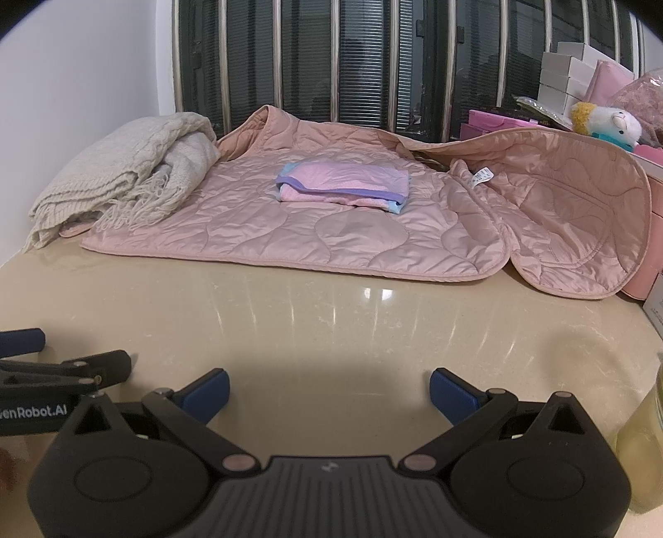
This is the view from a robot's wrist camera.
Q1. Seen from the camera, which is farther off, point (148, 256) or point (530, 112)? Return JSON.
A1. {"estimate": "point (530, 112)"}

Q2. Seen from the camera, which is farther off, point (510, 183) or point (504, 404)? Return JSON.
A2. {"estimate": "point (510, 183)"}

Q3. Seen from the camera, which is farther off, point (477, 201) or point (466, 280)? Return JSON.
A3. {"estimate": "point (477, 201)"}

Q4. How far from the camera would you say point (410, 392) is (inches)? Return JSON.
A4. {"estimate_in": 6.0}

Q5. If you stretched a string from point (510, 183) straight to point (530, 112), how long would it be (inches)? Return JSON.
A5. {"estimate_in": 11.2}

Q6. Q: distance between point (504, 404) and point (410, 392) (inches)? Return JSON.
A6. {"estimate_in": 3.1}

